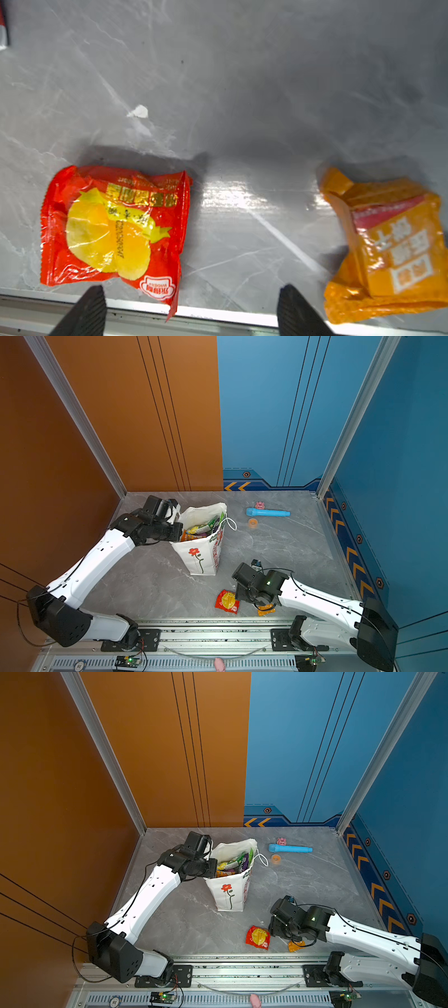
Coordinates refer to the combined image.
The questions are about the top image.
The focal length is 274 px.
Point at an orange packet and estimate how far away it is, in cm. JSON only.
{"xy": [395, 249], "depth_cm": 11.2}
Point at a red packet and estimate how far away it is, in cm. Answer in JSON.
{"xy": [114, 229], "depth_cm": 15.2}
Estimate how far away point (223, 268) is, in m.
0.164
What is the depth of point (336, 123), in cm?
13.0
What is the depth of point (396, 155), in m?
0.126
